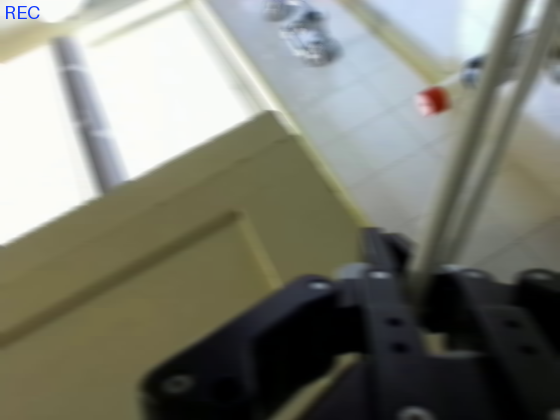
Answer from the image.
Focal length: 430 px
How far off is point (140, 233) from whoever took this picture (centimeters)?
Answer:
It's about 34.7 centimetres away.
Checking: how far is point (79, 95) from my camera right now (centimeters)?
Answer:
Depth: 105.1 centimetres.
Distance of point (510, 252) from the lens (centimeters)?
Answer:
Roughly 58.7 centimetres.
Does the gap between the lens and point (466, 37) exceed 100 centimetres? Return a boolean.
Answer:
False
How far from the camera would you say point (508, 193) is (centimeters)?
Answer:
Close to 63.8 centimetres.
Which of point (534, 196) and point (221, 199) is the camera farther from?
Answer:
I think point (534, 196).
